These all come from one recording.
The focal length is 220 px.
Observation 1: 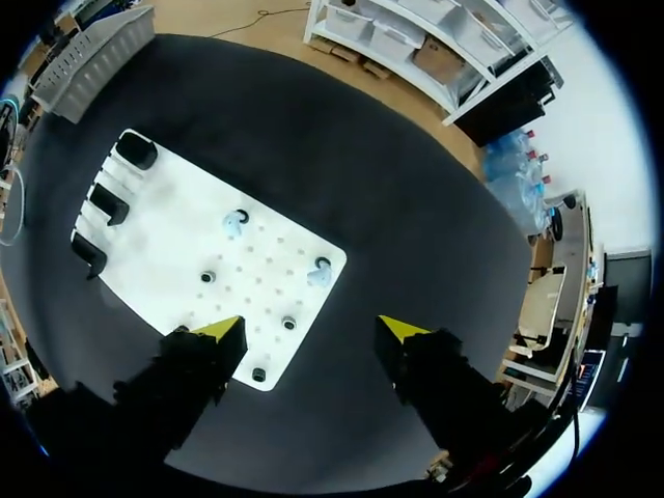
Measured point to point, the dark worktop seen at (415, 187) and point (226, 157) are 20 cm apart.
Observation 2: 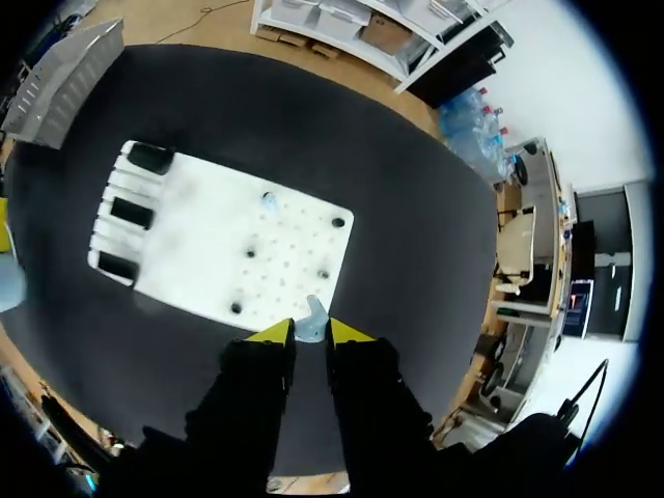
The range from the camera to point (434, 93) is 119 cm.
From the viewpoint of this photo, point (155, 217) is 18 cm away.
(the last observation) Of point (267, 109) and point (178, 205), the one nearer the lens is point (178, 205).
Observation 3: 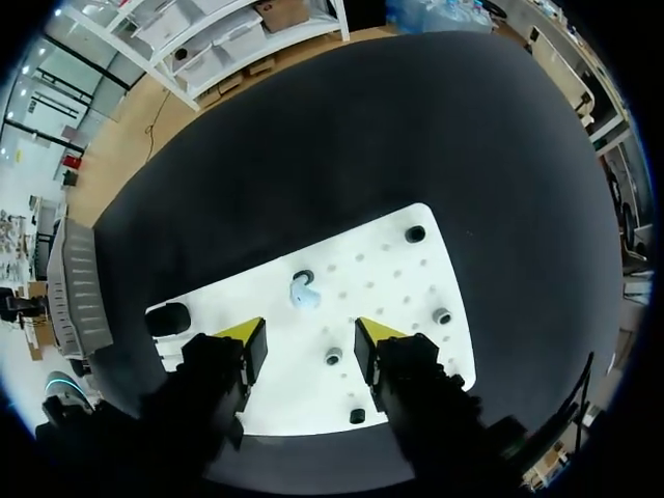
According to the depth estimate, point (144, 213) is 21 cm from the camera.
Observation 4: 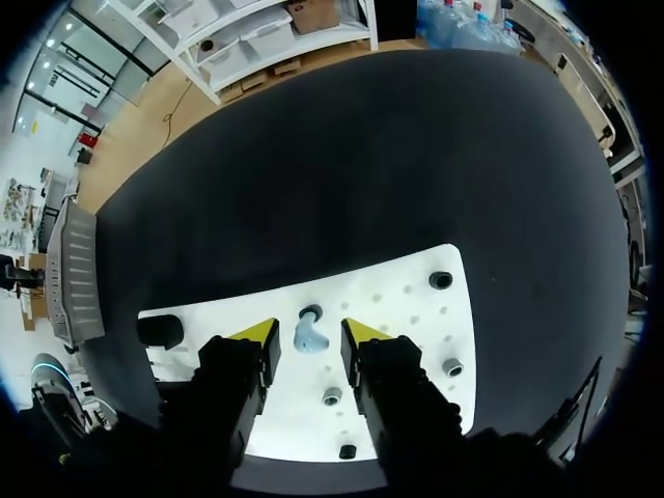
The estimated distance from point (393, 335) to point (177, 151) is 27 cm.
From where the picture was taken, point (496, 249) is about 12 cm away.
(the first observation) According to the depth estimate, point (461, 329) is 23 cm from the camera.
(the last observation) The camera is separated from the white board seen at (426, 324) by 12 cm.
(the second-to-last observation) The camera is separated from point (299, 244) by 16 cm.
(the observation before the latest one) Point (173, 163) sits 20 cm from the camera.
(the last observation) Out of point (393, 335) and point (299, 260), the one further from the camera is point (299, 260).
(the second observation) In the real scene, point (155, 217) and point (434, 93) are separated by 180 cm, point to point.
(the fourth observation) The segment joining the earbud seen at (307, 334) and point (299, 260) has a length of 6 cm.
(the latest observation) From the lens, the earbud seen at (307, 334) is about 10 cm away.
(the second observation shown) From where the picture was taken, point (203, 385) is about 20 cm away.
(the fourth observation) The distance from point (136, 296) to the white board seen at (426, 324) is 29 cm.
